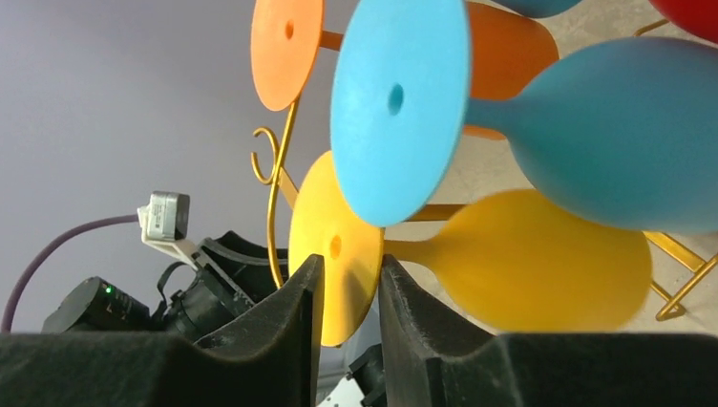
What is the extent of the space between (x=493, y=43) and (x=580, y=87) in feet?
0.33

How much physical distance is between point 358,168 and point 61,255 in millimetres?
634

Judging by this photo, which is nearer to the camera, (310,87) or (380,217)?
(380,217)

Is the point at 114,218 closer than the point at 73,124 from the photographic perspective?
No

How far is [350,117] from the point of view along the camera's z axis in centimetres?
13.6

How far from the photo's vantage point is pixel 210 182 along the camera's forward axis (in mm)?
635

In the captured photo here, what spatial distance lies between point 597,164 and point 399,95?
76mm

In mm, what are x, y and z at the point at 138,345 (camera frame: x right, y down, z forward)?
(-18, 12, 34)

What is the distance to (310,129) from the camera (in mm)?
669

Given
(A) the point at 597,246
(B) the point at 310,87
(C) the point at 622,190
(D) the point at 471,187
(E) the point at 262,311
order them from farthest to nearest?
(B) the point at 310,87 → (D) the point at 471,187 → (A) the point at 597,246 → (C) the point at 622,190 → (E) the point at 262,311

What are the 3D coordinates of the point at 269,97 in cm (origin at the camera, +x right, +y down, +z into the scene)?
(-4.5, -5.2, 20.7)

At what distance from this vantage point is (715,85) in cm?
14.0

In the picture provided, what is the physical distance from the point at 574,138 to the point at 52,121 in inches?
23.90

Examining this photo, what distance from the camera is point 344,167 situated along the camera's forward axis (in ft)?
0.45

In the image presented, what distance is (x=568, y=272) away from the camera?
170 mm

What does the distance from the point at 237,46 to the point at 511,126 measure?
534 millimetres

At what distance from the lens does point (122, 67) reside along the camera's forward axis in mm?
535

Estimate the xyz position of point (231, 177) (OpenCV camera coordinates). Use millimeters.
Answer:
(-199, -41, 646)

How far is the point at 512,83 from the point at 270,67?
130 millimetres

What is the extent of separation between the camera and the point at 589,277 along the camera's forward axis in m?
0.17

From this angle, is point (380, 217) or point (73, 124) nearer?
point (380, 217)

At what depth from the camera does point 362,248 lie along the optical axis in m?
0.14

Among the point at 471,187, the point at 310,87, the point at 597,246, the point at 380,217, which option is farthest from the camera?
the point at 310,87
